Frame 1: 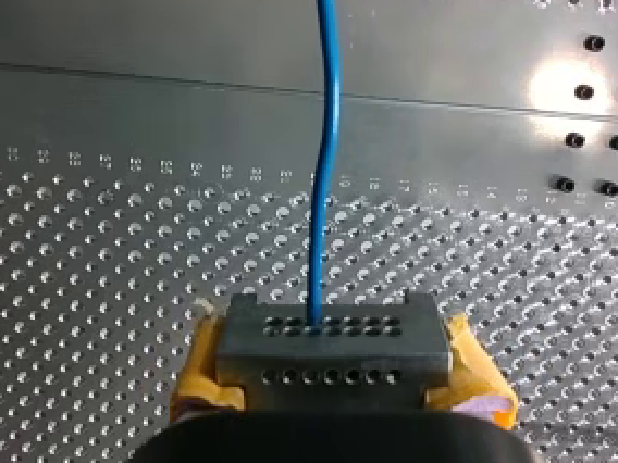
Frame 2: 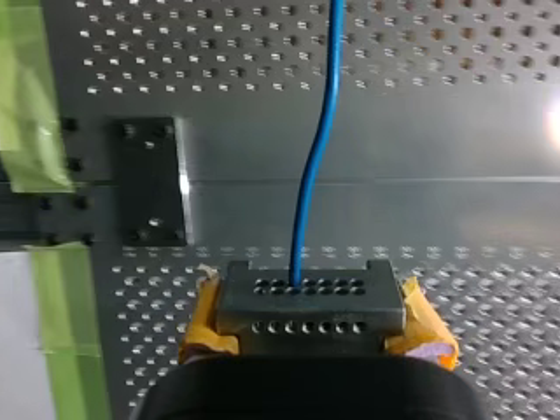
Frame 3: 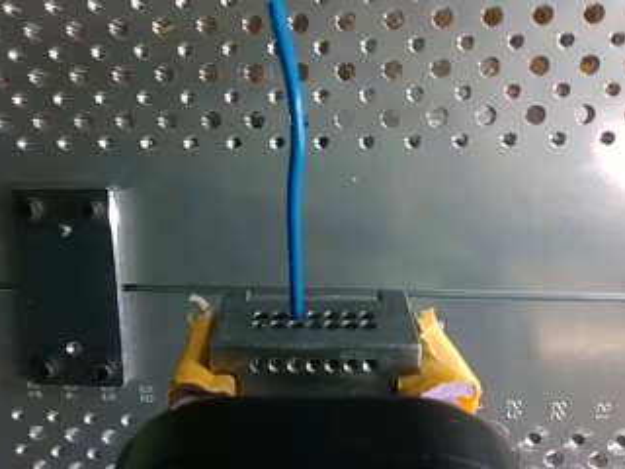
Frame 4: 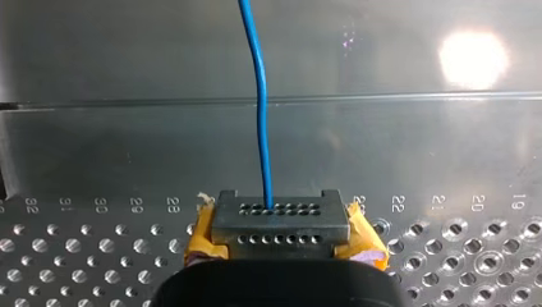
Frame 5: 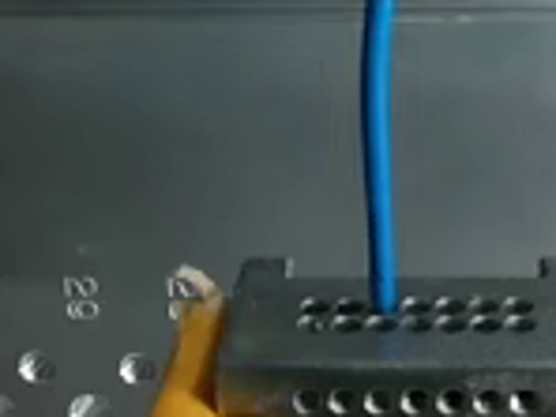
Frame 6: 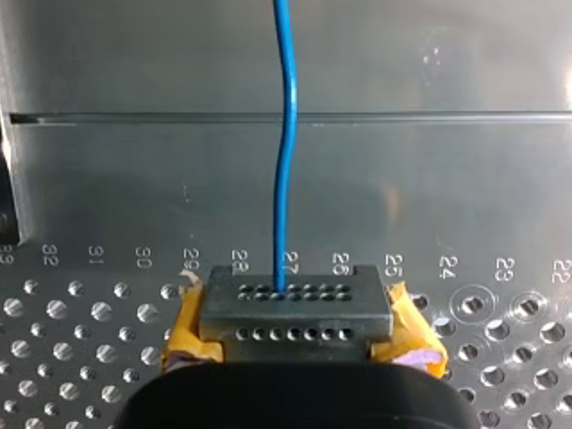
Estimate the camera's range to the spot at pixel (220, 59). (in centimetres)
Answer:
It's 19.3 cm away.
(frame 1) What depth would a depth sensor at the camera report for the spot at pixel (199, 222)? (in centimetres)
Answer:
45.0 cm, roughly.
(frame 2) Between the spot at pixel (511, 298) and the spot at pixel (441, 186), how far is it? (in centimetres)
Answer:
Straight line: 10.2 cm.
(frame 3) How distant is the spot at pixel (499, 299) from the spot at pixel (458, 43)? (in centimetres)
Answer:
Best guess: 11.3 cm.
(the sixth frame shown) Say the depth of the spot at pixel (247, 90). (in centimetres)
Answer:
Roughly 19.5 cm from the viewpoint.
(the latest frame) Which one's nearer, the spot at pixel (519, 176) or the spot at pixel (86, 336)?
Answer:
The spot at pixel (519, 176) is closer.
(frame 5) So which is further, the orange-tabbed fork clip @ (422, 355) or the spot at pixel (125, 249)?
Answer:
Probably the spot at pixel (125, 249).
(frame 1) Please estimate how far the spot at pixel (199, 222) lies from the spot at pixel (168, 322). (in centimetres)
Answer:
Estimated: 7.9 cm.
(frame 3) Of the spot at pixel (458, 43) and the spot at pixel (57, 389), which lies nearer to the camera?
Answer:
Looks like the spot at pixel (458, 43).
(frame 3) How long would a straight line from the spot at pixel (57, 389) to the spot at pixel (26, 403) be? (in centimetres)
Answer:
They're about 2.0 cm apart.
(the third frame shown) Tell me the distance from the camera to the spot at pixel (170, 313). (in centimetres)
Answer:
Somewhere near 28.6 cm.
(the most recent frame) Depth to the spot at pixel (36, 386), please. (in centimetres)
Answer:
The camera is 24.2 cm from the spot at pixel (36, 386).
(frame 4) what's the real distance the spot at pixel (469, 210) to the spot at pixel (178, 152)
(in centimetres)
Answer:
roughly 15.4 cm
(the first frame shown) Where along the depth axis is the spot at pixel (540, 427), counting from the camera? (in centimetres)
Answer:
49.2 cm from the camera.
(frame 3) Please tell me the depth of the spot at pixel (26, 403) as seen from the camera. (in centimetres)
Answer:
Around 30.3 cm.
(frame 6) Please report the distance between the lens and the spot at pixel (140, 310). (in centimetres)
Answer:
I'd estimate 22.4 cm.
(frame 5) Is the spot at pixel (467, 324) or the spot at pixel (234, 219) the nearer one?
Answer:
Closer: the spot at pixel (467, 324)
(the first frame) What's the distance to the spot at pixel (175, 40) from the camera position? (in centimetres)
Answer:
It's about 41.7 cm away.
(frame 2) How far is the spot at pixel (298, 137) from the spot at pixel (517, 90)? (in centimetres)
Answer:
The distance is about 15.6 cm.
